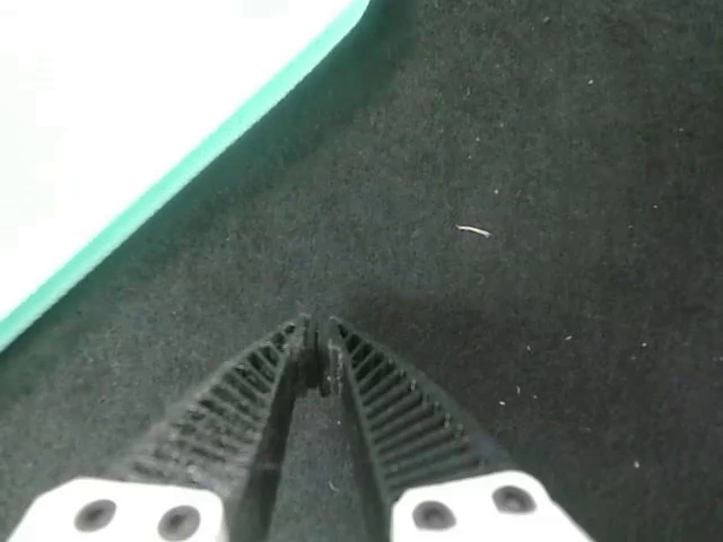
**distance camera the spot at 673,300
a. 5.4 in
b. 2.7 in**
a. 5.4 in

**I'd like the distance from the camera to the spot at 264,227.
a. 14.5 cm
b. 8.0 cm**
a. 14.5 cm

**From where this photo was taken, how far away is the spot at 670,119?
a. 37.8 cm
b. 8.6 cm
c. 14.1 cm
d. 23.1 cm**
c. 14.1 cm

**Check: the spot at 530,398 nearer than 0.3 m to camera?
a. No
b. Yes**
b. Yes

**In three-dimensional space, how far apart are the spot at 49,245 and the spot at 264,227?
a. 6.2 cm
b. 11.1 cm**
a. 6.2 cm

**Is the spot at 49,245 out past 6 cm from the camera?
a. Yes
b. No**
a. Yes

